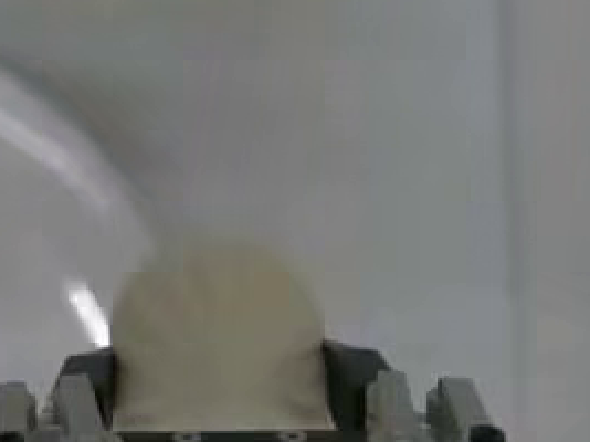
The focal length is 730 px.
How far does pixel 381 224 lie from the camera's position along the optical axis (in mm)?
390

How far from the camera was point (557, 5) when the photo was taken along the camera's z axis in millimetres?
409

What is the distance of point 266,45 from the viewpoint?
36.7cm

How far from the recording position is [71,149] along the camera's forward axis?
301 mm

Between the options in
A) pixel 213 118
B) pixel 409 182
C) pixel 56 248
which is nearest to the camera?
pixel 56 248

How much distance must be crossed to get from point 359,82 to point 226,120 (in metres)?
0.077

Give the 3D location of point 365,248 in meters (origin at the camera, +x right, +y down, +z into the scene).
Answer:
(0.035, 0.014, 0.386)

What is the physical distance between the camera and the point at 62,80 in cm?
32.2

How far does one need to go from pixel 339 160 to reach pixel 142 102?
0.106 m

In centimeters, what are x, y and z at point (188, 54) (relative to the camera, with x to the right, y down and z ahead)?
(-5.2, -8.1, 34.9)

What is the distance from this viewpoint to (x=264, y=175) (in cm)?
36.3

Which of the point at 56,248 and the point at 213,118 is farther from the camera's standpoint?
the point at 213,118

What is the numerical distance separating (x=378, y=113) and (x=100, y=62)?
0.487 ft

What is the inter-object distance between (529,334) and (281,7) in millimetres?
225

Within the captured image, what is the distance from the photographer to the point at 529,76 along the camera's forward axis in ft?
1.394

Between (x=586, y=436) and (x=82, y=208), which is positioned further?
(x=586, y=436)

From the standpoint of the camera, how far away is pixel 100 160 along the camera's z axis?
305 mm

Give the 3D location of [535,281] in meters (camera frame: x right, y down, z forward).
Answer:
(0.130, 0.033, 0.426)

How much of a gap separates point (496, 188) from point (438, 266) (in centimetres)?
5.7

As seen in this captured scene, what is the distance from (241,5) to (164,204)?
108 mm

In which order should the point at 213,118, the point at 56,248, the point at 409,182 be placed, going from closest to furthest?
the point at 56,248
the point at 213,118
the point at 409,182

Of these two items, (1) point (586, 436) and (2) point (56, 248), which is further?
(1) point (586, 436)

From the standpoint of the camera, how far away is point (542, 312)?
424 millimetres
